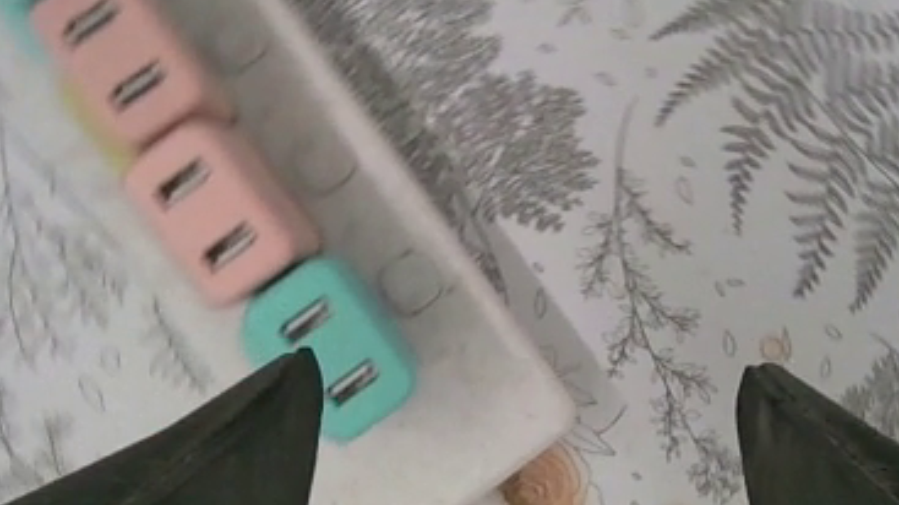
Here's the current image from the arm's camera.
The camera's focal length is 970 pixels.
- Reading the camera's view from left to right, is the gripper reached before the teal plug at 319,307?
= no
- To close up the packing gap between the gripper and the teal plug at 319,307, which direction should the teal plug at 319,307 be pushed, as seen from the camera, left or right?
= right
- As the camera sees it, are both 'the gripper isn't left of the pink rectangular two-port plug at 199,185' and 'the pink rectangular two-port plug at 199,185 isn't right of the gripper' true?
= yes
